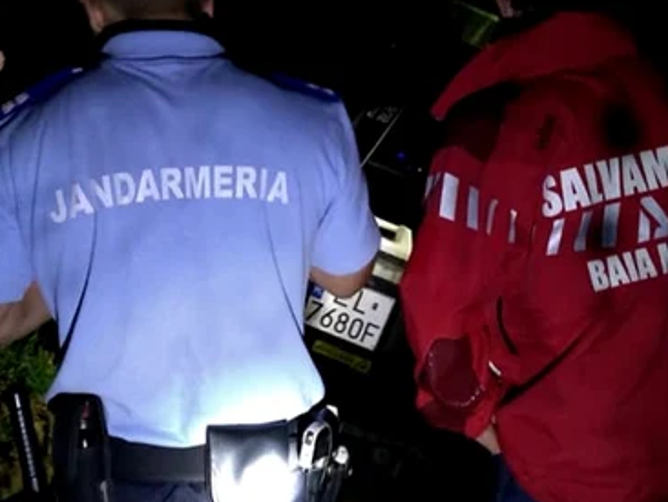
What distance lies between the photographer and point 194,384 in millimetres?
2068

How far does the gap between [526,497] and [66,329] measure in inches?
45.7

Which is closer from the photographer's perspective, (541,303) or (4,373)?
(541,303)

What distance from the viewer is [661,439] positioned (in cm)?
236

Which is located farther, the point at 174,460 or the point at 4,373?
the point at 4,373

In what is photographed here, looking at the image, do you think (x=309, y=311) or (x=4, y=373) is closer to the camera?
(x=309, y=311)

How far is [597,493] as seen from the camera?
7.69 ft

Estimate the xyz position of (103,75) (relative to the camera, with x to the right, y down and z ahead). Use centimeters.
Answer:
(-47, -35, 199)

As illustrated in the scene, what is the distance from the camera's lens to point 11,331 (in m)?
2.31

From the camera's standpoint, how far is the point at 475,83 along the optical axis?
232 centimetres

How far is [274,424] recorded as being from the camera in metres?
2.17

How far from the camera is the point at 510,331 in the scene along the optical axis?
7.70ft

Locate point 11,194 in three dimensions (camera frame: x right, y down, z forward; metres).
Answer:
(-0.65, -0.11, 1.99)

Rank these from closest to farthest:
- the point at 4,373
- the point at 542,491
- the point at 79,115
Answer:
1. the point at 79,115
2. the point at 542,491
3. the point at 4,373

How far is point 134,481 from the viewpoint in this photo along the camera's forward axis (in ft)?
6.98

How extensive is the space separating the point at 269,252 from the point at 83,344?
43 centimetres

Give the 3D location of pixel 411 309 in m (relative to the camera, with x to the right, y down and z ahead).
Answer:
(0.18, 0.13, 2.30)

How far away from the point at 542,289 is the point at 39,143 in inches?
44.2

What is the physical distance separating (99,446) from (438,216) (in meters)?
0.88

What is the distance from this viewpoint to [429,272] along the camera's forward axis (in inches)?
88.0

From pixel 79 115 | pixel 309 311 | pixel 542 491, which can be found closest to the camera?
pixel 79 115

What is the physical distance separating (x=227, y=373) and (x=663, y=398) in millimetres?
1028

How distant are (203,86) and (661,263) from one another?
3.60ft
